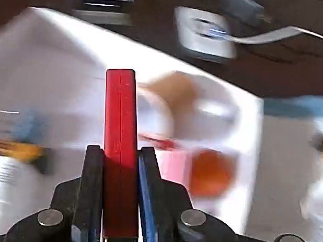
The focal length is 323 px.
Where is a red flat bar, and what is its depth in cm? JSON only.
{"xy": [120, 116], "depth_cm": 12.0}
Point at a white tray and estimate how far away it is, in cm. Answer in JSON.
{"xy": [38, 32], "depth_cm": 34.7}
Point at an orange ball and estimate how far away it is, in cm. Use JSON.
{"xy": [213, 170], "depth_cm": 24.3}
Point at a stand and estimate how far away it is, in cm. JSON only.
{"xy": [102, 17], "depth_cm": 39.4}
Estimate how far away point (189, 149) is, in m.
0.288
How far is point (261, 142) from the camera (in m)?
0.309
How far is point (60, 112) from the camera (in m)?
0.294
